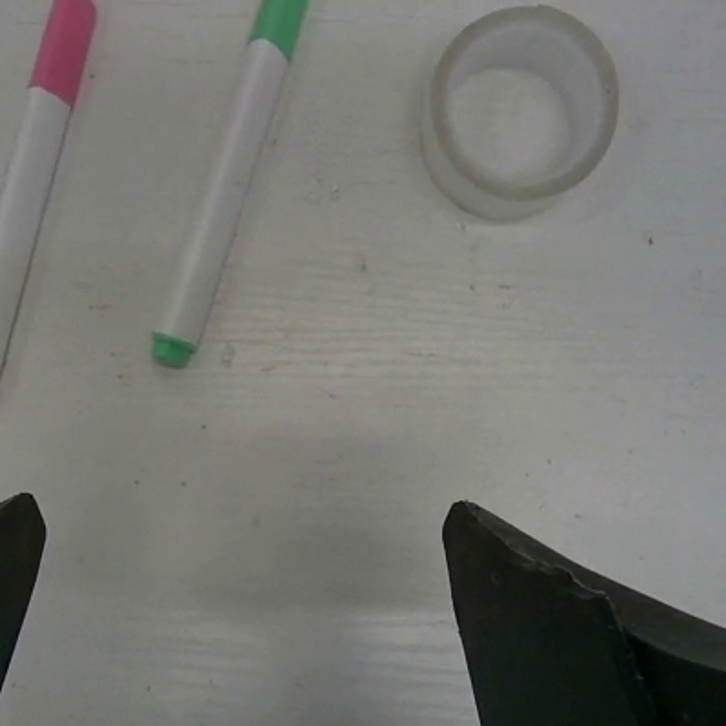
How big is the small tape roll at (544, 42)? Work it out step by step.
Real size ≈ 4.9 cm
Edges: (451, 45), (582, 177)
Apparent size = √((582 − 451)² + (177 − 45)²) = 186 px
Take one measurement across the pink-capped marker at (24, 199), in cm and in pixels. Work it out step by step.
Real size ≈ 1.3 cm
Edges: (0, 193), (45, 205)
Apparent size = √((45 − 0)² + (205 − 193)²) = 47 px
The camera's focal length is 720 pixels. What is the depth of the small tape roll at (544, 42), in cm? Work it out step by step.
Distance = focal length × real size / apparent size = 720 × 4.9 / 186 = 19.0 cm
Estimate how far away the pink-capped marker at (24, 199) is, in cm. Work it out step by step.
Distance = focal length × real size / apparent size = 720 × 1.3 / 47 = 19.9 cm
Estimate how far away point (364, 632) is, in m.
0.207
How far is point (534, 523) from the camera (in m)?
0.204
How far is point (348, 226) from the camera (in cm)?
20.5
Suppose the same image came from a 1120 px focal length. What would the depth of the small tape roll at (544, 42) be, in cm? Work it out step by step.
Distance = focal length × real size / apparent size = 1120 × 4.9 / 186 = 29.5 cm
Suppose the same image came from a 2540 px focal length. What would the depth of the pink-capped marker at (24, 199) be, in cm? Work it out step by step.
Distance = focal length × real size / apparent size = 2540 × 1.3 / 47 = 70.3 cm
